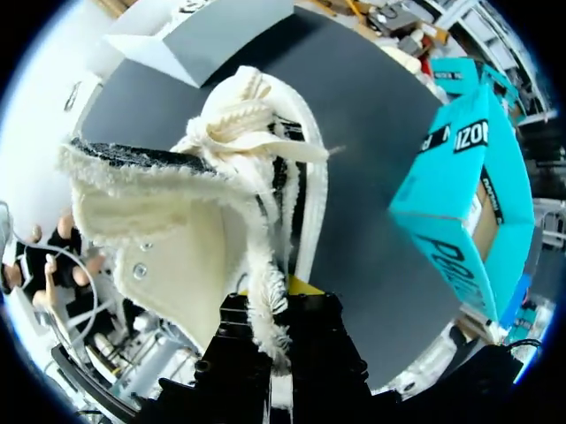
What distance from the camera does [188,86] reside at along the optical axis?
0.26 m

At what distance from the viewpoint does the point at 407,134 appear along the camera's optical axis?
26.0 cm

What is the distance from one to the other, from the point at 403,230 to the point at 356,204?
0.10m

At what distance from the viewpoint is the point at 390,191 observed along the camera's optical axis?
0.871ft

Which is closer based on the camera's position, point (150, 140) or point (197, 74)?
point (197, 74)

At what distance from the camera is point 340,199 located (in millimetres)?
268

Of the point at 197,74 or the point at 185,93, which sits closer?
the point at 197,74

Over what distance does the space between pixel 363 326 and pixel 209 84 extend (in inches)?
20.70

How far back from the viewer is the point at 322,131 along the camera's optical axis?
0.26 metres

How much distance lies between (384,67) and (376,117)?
138 mm

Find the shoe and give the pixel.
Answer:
(204, 212)

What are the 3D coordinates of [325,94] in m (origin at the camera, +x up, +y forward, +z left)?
(0.187, 0.260, -0.070)

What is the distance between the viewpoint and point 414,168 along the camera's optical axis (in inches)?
9.85

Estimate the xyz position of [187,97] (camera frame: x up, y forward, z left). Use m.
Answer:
(0.202, 0.263, 0.170)

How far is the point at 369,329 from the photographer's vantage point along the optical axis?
0.28 m

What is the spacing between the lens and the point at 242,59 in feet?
0.84

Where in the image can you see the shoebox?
(469, 204)

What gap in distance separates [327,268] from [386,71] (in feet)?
1.29
